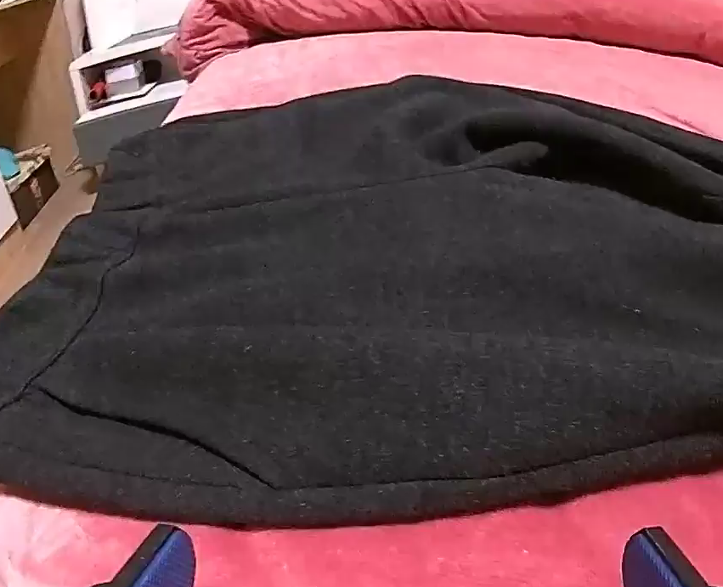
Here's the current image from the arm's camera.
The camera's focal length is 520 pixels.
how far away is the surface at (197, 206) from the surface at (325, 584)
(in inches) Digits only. 8.6
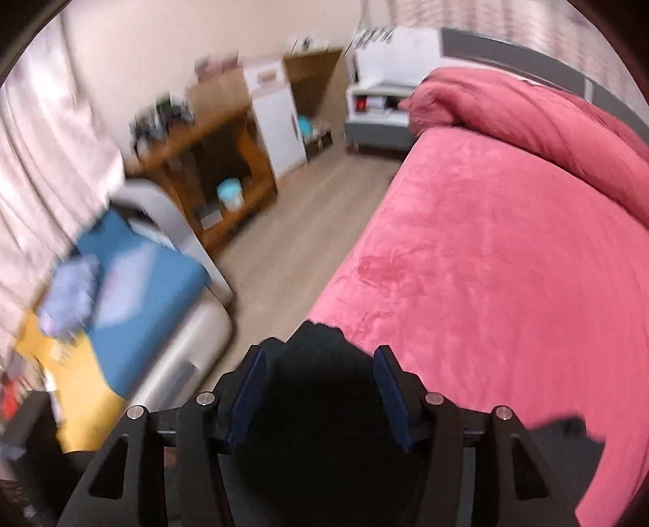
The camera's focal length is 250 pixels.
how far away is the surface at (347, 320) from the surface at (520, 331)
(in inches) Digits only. 6.9
